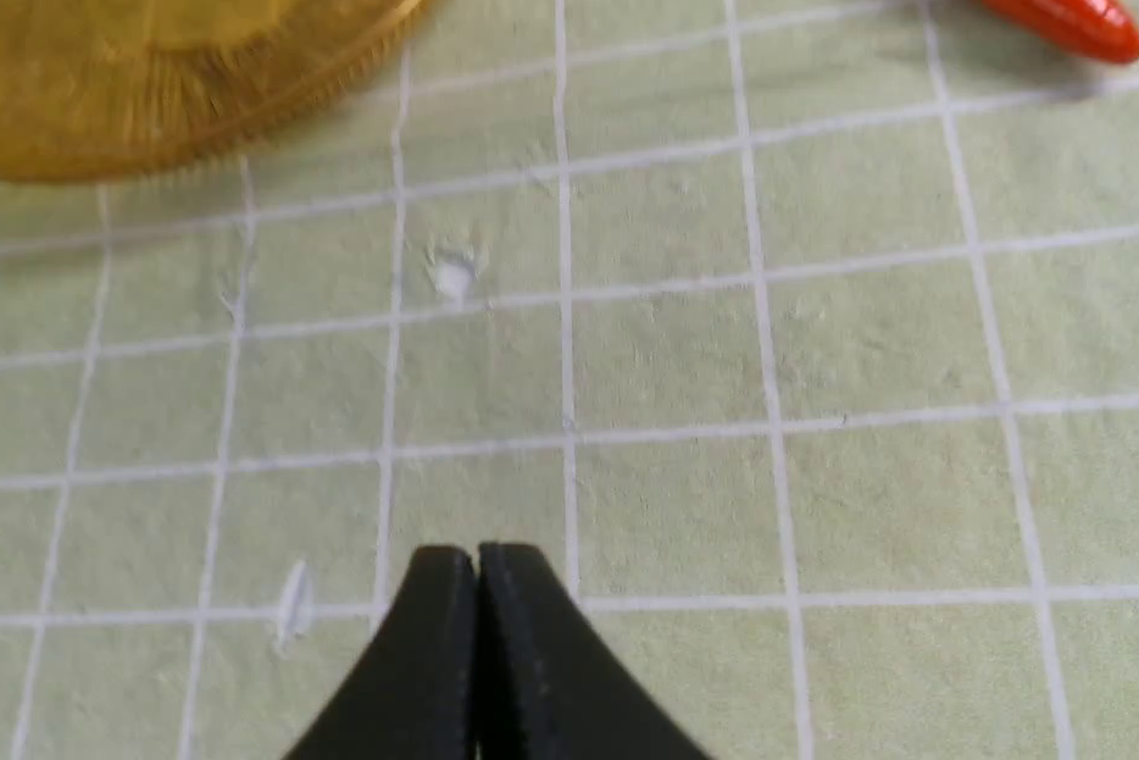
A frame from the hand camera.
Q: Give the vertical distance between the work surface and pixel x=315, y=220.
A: about 0.000 m
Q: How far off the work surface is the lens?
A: about 0.254 m
